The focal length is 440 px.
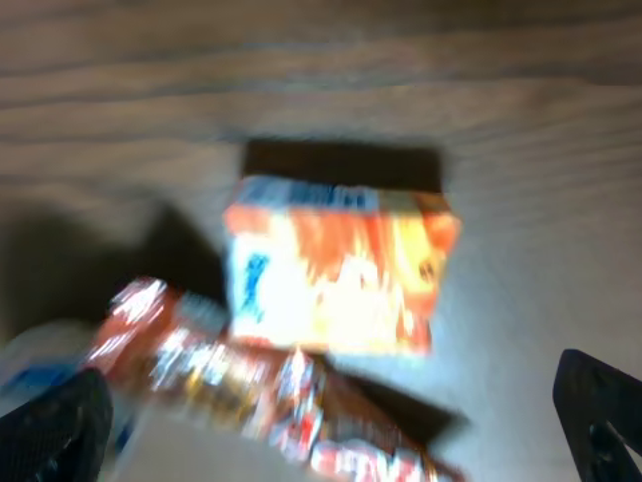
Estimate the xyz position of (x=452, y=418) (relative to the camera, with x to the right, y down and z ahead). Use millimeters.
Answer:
(61, 82, 199)

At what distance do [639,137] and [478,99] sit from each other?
5.6 cm

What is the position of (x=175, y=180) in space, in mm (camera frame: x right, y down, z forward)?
(-51, -21, 153)

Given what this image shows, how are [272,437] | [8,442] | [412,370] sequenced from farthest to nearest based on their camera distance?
[412,370] > [272,437] > [8,442]

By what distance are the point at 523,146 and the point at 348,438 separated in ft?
0.422

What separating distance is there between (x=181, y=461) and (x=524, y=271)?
187 millimetres

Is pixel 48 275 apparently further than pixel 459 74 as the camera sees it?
Yes

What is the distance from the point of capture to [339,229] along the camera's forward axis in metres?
0.131

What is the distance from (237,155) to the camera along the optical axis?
0.487 feet

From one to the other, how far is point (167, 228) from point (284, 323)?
58 millimetres

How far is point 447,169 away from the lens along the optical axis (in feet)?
0.484

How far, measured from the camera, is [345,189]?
0.146 m

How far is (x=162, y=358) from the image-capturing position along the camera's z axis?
14.7cm

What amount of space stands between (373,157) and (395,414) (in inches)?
4.76

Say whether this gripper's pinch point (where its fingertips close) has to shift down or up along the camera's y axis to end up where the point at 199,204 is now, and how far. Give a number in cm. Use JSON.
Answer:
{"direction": "up", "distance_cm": 4.8}

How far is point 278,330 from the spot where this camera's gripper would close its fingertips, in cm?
5.2

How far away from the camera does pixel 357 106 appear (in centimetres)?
14.0

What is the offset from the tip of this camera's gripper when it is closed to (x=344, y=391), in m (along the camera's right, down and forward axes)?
(0.009, 0.029, 0.089)

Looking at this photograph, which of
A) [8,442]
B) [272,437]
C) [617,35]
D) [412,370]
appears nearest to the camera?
[8,442]

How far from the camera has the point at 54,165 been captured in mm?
153

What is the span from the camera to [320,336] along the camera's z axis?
0.144 metres

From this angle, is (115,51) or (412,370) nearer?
(115,51)

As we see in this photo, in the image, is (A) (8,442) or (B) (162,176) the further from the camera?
(B) (162,176)

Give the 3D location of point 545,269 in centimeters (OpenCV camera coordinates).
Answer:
(8.5, 1.1, 16.3)

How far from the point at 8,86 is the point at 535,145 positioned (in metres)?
0.174

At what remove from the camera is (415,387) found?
0.629ft

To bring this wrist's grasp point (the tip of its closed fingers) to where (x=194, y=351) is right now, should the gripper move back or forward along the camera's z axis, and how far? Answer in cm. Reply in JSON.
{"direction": "forward", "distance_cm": 5.3}
